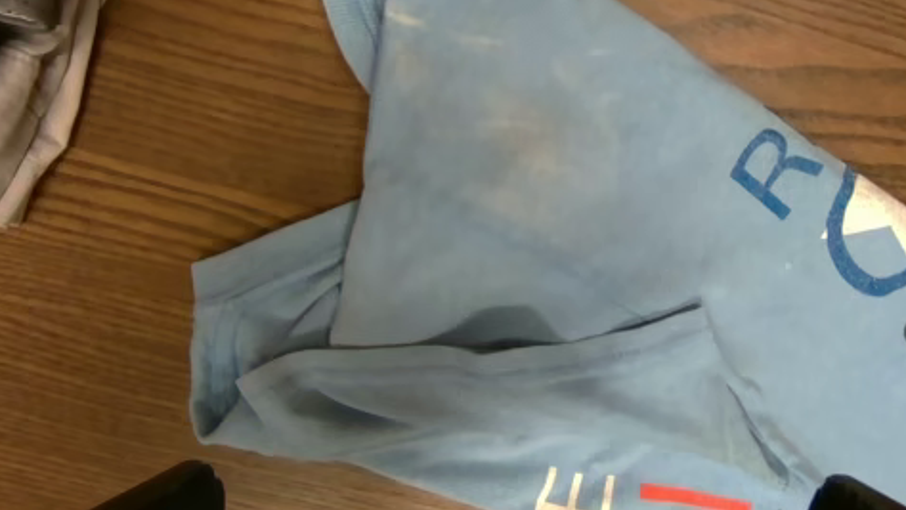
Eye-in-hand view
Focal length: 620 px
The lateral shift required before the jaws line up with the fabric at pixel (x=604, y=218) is 36 millimetres to the right.
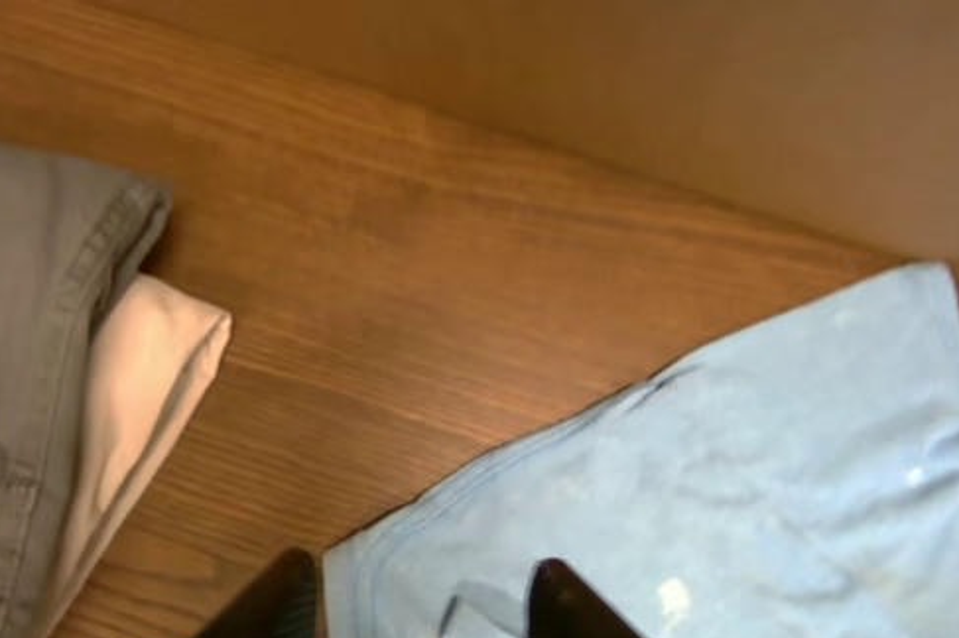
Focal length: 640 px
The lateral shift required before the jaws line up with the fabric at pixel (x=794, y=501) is 179 millimetres to the right.
